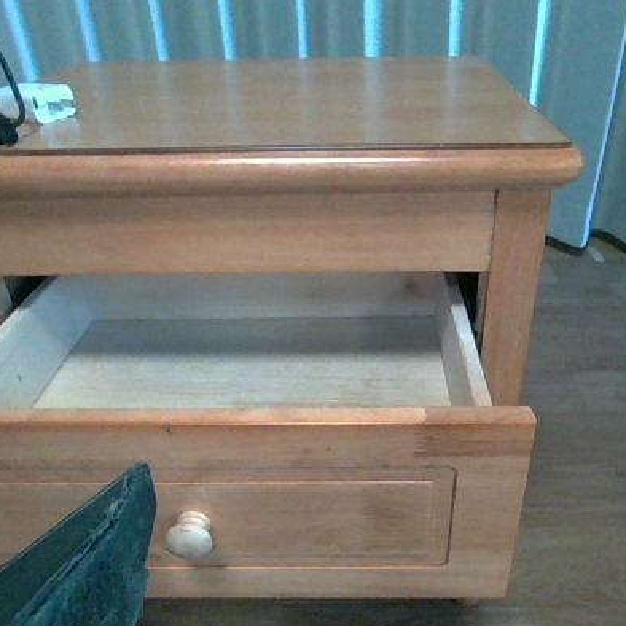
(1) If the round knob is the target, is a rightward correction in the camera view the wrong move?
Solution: yes
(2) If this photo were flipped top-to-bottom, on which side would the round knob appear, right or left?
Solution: left
